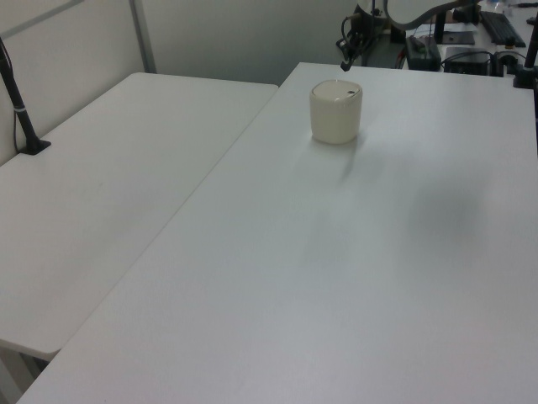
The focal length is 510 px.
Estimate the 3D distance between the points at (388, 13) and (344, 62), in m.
0.28
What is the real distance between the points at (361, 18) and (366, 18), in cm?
1.1
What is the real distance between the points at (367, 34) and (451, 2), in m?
0.26
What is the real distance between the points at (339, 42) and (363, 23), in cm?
7.3
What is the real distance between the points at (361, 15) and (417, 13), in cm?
20.6
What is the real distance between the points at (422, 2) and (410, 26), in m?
0.05
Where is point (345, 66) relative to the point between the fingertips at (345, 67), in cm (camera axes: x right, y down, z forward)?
0.0, 0.2, -1.7
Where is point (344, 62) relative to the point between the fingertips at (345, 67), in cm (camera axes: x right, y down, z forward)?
-0.5, -0.7, -2.3
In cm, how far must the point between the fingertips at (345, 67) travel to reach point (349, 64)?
2.6
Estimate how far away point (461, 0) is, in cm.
92.7
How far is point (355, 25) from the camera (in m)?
1.17
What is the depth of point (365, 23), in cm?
115.2
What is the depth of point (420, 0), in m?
0.96
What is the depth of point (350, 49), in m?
1.24
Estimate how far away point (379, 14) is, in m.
1.12
